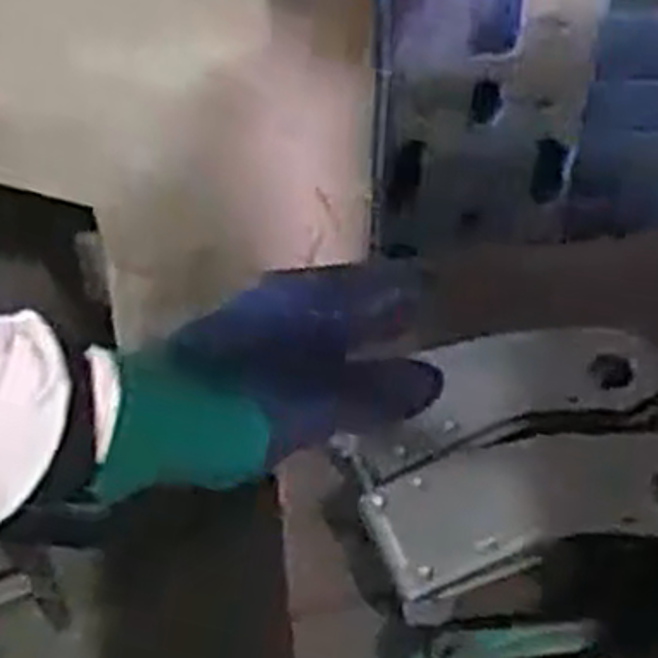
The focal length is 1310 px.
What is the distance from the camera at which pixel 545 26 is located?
84.6cm

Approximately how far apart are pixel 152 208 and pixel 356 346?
70.1cm

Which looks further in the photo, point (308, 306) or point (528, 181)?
point (528, 181)

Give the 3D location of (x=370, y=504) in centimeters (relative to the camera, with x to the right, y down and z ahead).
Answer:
(2.0, 8.7, 64.5)

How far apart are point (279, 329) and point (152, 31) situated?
1.782ft

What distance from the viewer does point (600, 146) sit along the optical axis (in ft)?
3.64

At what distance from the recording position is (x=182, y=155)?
1.19 metres

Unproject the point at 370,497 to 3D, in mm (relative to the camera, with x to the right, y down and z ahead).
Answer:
(20, 83, 644)

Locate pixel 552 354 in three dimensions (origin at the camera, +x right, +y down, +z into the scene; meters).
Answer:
(0.120, 0.014, 0.700)

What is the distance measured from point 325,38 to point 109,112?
0.633 feet

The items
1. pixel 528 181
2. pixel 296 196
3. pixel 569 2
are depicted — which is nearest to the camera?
pixel 569 2

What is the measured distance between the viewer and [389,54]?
2.974 ft

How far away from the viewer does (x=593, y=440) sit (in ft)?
2.09

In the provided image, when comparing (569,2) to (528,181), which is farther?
(528,181)

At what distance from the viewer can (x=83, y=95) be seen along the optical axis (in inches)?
43.53

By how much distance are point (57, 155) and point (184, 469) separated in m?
0.65

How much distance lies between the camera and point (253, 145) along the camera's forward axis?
1.20 metres

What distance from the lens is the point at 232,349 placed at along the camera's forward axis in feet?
1.87

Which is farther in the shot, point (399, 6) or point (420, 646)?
point (399, 6)

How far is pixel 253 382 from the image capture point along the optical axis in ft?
1.85

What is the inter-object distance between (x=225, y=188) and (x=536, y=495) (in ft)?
2.18

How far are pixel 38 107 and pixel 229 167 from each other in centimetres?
18.4

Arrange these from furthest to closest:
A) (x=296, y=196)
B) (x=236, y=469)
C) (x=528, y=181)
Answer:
(x=296, y=196), (x=528, y=181), (x=236, y=469)
